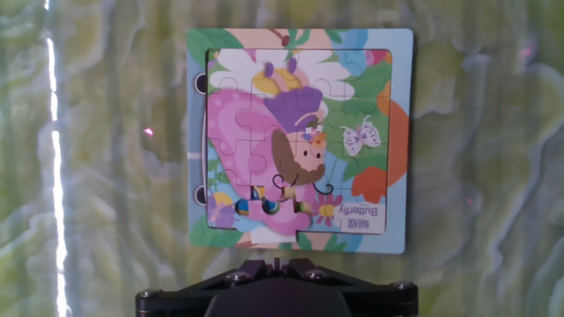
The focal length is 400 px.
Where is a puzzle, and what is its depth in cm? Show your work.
Position in the image: (300, 101)
Endpoints: (189, 140), (407, 140)
Apparent span = 407 - 189 = 218 px
Real span ≈ 14.6 cm
Depth = focal length · real span / apparent span = 400 · 14.6 / 218 = 26.8 cm
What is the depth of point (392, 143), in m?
0.264
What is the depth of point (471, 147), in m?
0.265
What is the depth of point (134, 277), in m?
0.288
